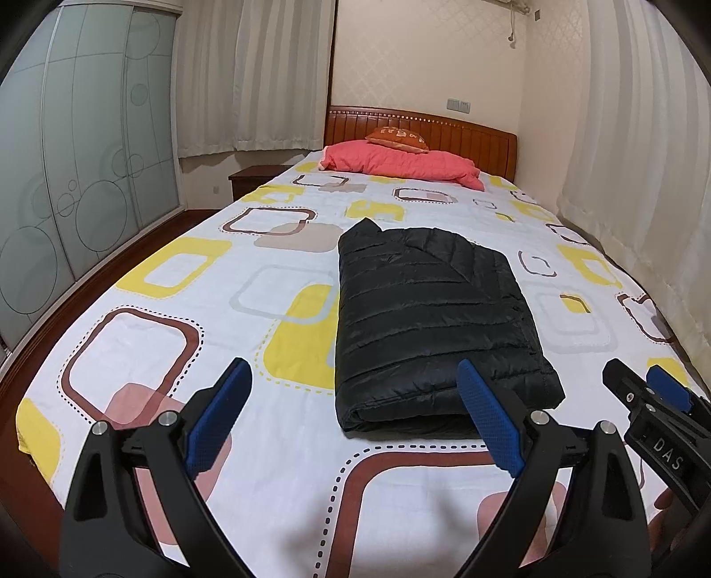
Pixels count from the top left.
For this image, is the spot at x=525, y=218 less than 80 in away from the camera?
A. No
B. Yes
B
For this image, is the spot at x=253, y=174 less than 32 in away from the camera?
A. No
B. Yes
A
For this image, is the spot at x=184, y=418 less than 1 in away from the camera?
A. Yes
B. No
B
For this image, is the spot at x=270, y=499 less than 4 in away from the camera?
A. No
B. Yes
A
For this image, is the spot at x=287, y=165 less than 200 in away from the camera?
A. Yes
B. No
A
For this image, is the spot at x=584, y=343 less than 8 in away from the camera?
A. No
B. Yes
A
